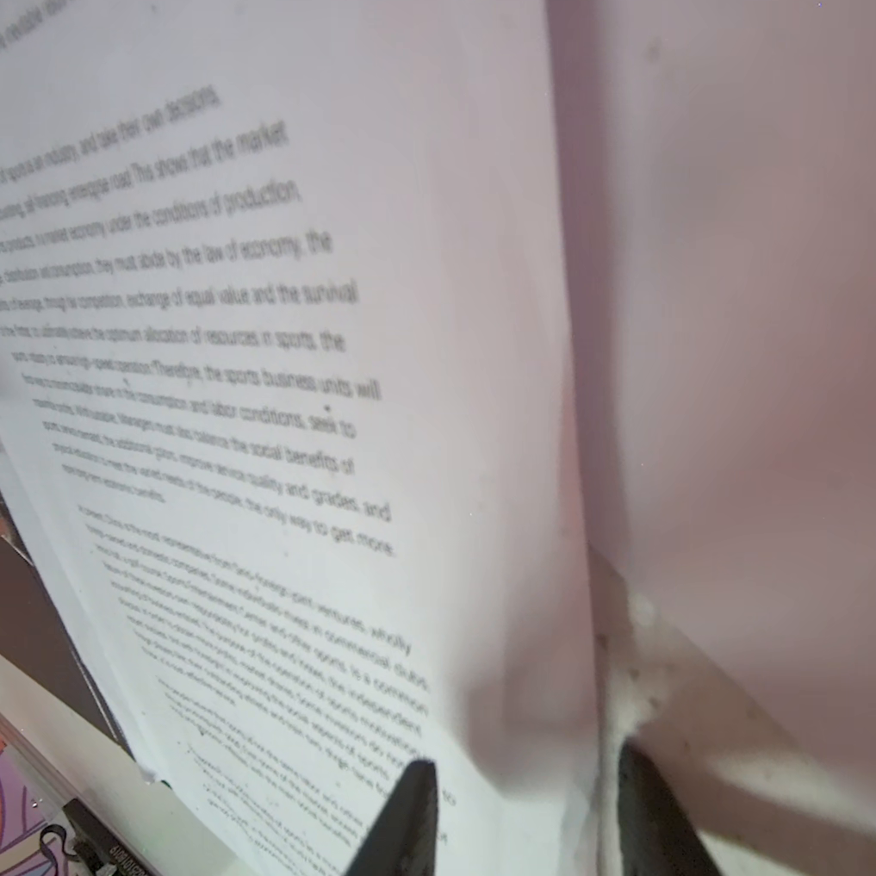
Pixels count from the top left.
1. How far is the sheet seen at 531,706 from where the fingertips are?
1.3 centimetres.
